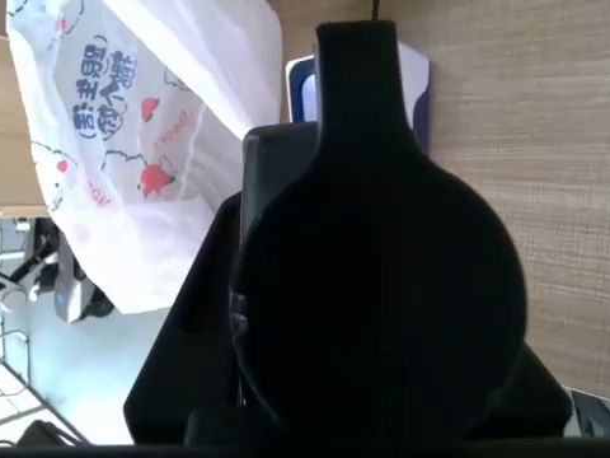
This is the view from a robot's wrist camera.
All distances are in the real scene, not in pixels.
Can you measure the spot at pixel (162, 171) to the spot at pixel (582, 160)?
approximately 44.1cm
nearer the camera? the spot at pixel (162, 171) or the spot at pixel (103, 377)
the spot at pixel (162, 171)
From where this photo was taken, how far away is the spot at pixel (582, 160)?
approximately 27.3cm
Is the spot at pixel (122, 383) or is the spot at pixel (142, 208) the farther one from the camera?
the spot at pixel (122, 383)
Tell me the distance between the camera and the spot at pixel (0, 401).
approximately 259.9cm
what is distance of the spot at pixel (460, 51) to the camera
approximately 31.4cm
